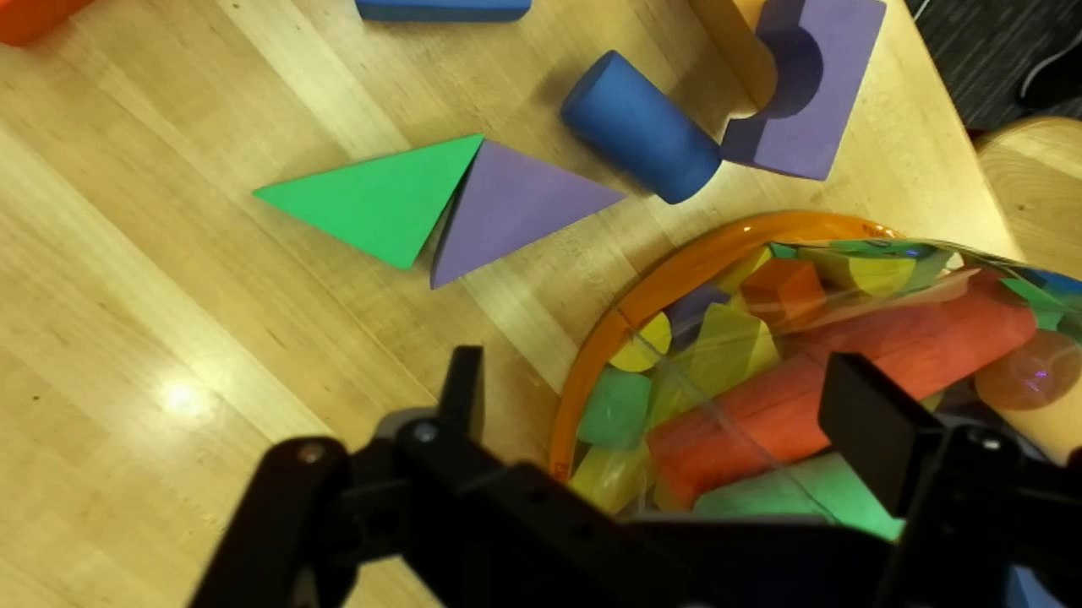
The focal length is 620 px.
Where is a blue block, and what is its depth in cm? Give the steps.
Pixel: (621, 115)
Edges: (614, 162), (670, 101)
Apparent size = √((670 − 614)² + (162 − 101)²) = 83 px
Actual size ≈ 3.8 cm
Distance = focal length × actual size ÷ apparent size = 620 × 3.8 ÷ 83 = 28.4 cm
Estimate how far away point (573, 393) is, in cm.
33.9
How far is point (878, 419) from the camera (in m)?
0.133
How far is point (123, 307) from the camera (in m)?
0.298
